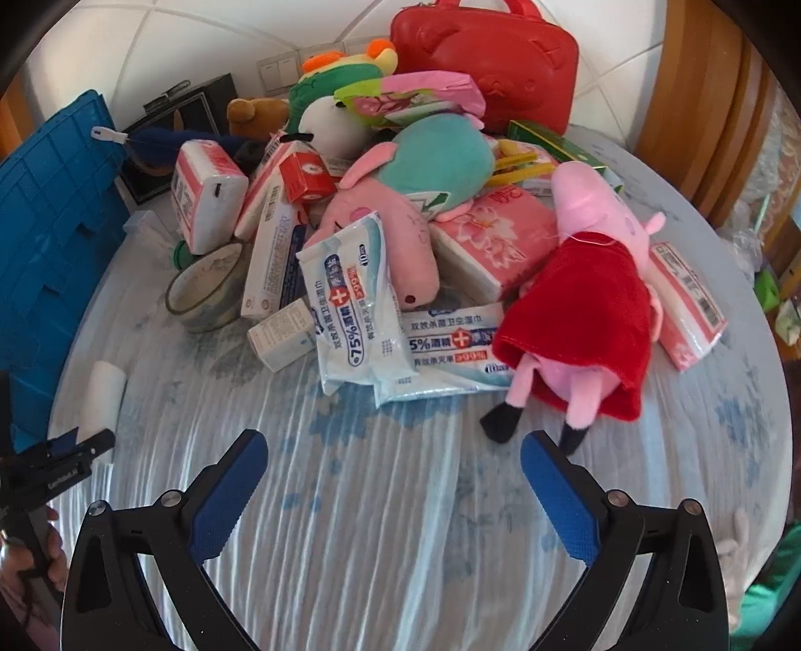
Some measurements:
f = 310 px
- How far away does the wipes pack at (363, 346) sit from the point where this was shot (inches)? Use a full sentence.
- The camera is separated from the wipes pack at (363, 346) by 8.1 inches.
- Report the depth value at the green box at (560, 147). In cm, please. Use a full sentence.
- From the lens, the green box at (560, 147) is about 31.2 centimeters away.
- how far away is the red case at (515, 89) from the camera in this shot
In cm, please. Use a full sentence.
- The distance from the camera to the red case at (515, 89) is 31.7 centimeters.
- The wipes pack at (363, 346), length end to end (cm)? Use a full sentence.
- The longest side of the wipes pack at (363, 346) is approximately 11.0 centimeters.
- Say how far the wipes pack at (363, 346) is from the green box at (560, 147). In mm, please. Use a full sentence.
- Measured in 3D, the distance from the wipes pack at (363, 346) to the green box at (560, 147) is 377 millimeters.
